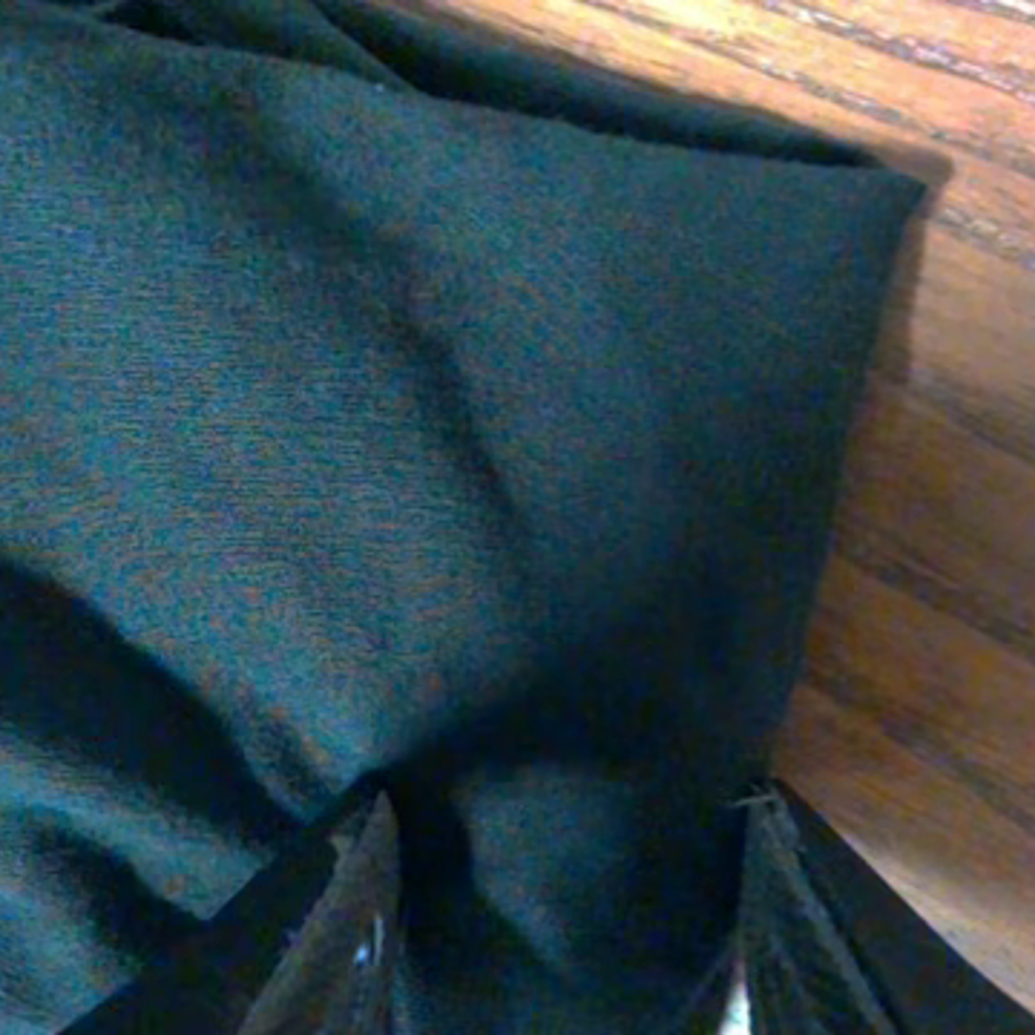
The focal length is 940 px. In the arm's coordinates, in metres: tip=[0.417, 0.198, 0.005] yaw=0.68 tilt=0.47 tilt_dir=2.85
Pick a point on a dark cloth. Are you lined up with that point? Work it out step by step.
Dark cloth: at (263, 343)
Going straight down, the gripper lands at: (587, 828)
Error right in the image ~ -0.037 m
Error up in the image ~ 0.053 m
Image right, in the arm's axes = (cos(yaw), sin(yaw)) = (cos(0.68), sin(0.68)) = (0.778, 0.629)
Image up, in the arm's axes = (-sin(yaw), cos(yaw)) = (-0.629, 0.778)
Move = error right * image right + error up * image up = -0.037 * (0.778, 0.629) + 0.053 * (-0.629, 0.778) = (-0.062, 0.018) m
Target = tip + move = (0.417, 0.198) + (-0.062, 0.018) = (0.355, 0.216) m
Distance to move = sqrt((-0.062)**2 + 0.018**2) = 0.065 m
Lined up (within 0.02 m)? 0.065 >= 0.02, so no
